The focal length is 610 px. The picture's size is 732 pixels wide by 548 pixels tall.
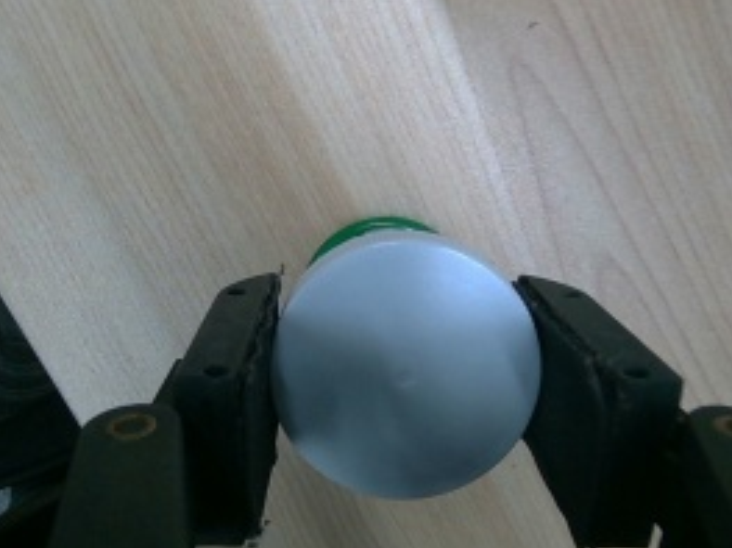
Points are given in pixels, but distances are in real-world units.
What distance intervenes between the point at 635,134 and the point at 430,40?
5.1 centimetres

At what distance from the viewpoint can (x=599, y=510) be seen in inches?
2.90

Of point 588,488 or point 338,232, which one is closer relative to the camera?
point 588,488

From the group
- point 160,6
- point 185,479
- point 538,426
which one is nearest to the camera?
point 185,479

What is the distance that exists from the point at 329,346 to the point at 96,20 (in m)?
0.10

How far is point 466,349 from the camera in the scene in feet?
0.28

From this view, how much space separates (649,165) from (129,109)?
11.9 cm

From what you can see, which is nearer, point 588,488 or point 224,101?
point 588,488

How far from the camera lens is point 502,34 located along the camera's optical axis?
0.440 feet

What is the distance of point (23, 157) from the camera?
13.8 centimetres

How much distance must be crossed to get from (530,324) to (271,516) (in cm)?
9.8

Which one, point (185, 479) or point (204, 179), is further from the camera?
point (204, 179)

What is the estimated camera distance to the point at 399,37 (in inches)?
5.27

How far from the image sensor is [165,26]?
133 mm

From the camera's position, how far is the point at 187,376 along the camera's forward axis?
7.1cm

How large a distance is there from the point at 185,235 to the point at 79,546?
0.319 ft

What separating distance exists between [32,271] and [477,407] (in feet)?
0.37

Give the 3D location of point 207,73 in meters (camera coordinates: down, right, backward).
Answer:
(-0.045, -0.036, -0.135)

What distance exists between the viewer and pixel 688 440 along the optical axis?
0.221 feet

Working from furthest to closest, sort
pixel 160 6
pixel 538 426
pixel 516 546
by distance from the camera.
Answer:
pixel 516 546, pixel 160 6, pixel 538 426

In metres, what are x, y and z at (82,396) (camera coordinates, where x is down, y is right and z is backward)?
(0.030, -0.071, -0.147)

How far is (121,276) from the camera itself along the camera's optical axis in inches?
5.61

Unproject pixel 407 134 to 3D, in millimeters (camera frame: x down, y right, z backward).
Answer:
(-31, 9, -137)
